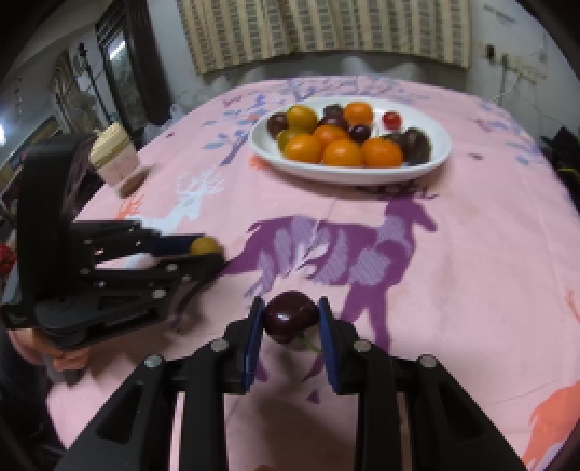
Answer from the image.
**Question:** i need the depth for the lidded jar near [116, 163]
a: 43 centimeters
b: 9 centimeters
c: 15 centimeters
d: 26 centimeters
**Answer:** d

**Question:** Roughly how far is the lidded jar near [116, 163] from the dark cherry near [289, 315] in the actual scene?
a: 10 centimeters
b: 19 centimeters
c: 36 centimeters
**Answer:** c

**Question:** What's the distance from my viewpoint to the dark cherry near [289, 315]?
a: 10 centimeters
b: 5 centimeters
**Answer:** a

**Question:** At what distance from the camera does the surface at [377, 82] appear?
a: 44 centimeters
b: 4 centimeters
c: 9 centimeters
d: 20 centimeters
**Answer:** a

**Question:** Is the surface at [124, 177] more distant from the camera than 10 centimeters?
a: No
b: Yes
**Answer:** b

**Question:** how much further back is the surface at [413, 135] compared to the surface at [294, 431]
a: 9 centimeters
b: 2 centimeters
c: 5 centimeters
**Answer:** a

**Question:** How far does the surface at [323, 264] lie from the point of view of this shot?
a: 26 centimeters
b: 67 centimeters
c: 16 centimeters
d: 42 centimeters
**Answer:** c

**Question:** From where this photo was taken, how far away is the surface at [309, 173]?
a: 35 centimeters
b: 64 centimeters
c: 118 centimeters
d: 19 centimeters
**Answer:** d

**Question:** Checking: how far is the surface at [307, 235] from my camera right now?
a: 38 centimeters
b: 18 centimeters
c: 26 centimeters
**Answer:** b

